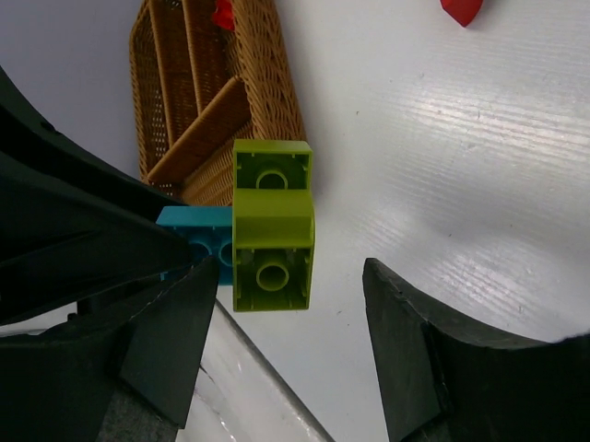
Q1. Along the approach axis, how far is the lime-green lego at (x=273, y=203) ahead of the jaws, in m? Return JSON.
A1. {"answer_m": 0.014}

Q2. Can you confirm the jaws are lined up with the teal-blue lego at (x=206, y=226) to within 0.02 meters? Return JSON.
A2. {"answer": false}

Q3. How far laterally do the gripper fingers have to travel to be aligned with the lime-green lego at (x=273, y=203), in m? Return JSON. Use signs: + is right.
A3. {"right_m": -0.006}

